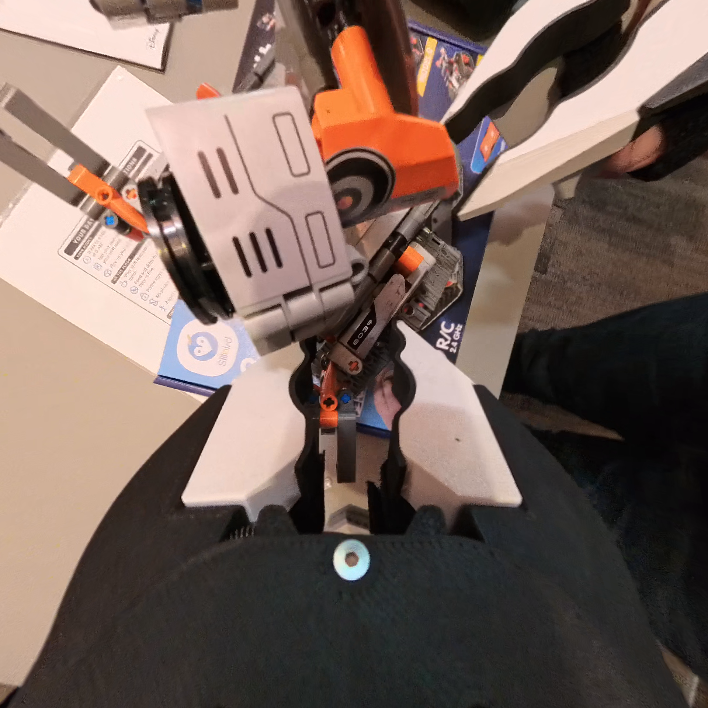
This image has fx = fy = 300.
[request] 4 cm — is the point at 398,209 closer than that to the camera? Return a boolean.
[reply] False
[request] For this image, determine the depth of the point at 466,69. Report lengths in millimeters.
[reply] It's roughly 235 mm from the lens.
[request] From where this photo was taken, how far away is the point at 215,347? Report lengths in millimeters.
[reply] About 226 mm.
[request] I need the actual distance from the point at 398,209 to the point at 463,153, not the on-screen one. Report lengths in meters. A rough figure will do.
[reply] Best guess: 0.22 m.
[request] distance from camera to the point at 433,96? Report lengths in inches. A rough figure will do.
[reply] Somewhere near 9 in.
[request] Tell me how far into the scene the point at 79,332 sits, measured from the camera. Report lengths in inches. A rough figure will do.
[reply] The point at 79,332 sits about 11 in away.
